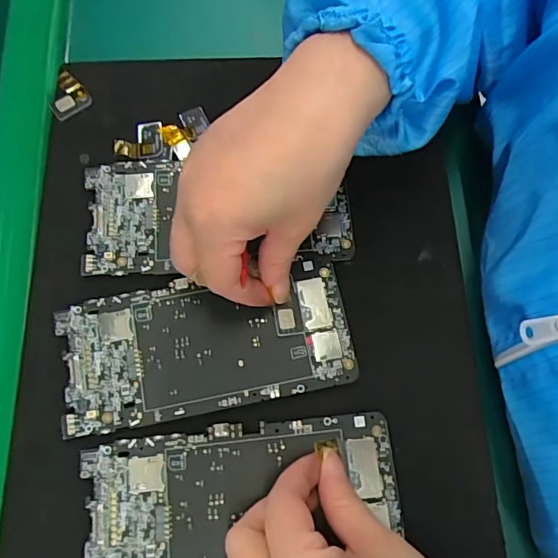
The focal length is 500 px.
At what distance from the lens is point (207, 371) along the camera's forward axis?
0.27 meters

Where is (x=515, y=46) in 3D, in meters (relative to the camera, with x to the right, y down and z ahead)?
(0.128, -0.126, 0.269)

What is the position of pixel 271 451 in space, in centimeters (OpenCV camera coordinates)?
(-0.4, 8.9, 25.9)

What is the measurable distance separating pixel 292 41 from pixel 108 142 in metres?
0.14

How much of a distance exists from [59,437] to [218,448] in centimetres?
8.2

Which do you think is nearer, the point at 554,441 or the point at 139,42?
the point at 554,441

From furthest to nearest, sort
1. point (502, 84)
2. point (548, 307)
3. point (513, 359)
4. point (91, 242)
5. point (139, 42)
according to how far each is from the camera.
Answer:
point (139, 42) > point (91, 242) > point (502, 84) > point (513, 359) > point (548, 307)

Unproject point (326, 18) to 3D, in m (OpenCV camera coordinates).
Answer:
(0.021, -0.116, 0.221)

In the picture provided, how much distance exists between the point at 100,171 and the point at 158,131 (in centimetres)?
4.5

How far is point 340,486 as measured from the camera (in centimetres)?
23.7

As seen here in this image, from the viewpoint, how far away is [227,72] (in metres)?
0.35

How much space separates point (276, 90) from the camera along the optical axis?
223 millimetres

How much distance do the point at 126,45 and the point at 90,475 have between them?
345mm

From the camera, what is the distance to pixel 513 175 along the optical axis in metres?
0.25

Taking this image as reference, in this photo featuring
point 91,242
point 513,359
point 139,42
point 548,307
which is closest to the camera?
point 548,307

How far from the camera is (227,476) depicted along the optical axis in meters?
0.26

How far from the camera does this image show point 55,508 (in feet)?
0.82

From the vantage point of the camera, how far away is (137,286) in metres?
0.28

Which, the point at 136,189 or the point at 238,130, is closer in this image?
the point at 238,130

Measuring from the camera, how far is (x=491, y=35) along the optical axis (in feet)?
0.86

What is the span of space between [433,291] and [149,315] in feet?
0.54

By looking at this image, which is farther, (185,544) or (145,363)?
(145,363)

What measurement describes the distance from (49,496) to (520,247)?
260 mm
